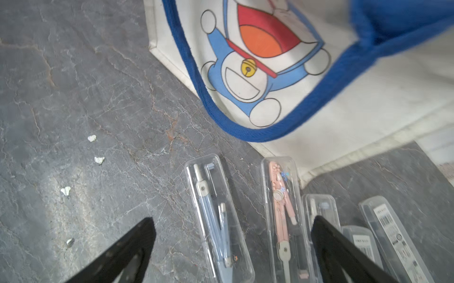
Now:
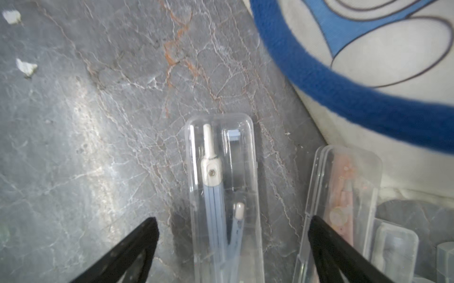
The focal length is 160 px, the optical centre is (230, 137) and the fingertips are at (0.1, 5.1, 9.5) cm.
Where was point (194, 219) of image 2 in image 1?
[198, 221]
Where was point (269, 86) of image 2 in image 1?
[225, 137]
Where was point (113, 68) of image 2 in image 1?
[142, 149]
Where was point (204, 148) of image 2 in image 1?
[196, 177]
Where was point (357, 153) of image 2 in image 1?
[278, 157]
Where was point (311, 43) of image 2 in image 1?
[237, 113]
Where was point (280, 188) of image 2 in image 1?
[245, 191]
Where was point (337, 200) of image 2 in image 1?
[275, 186]
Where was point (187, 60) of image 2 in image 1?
[179, 136]
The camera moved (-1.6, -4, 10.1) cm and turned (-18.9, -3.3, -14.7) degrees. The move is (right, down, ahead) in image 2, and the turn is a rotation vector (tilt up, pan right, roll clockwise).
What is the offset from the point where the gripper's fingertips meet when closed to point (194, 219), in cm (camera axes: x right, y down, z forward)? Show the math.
Match in image 1: (198, 221)
Lens distortion: small
Corrected for the turn = (198, 221) rotated by (18.9, 3.3, 14.7) degrees = (198, 153)
Shift in y = 153 - 219 = -66 px
Pixels from centre = 153 - 137 = 16 px
Depth = (focal length × move down - pixels from centre × move ahead) / shift = (160 × (-4) - 16 × 10.1) / (-66) = (-640 - 161.6) / (-66) = -801.6 / (-66) = 12.1 cm
Right of the camera ≈ -2.7 cm
Down from the camera ≈ 5.8 cm
From the fingertips = (right, down, depth) - fingertips = (-2.7, 5.8, 12.1) - (0.1, 5.1, 9.5) = (-2.8, 0.7, 2.6) cm
Between the fingers? no
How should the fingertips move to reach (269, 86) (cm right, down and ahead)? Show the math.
Match in image 1: (225, 137)
Lens distortion: small
Corrected for the turn = (225, 137) rotated by (18.9, 3.3, 14.7) degrees = (241, 83)
Shift in x = 241 - 269 = -28 px
Pixels from centre = 241 - 230 = 11 px
Depth = (focal length × move right - pixels from centre × move ahead) / shift = (160 × (-1.6) - 11 × 10.1) / (-28) = (-256 - 111.1) / (-28) = -367.1 / (-28) = 13.1 cm
Right of the camera ≈ 3.2 cm
Down from the camera ≈ -3.9 cm
From the fingertips = (right, down, depth) - fingertips = (3.2, -3.9, 13.1) - (0.1, 5.1, 9.5) = (3.1, -9.0, 3.6) cm
Between the fingers? no
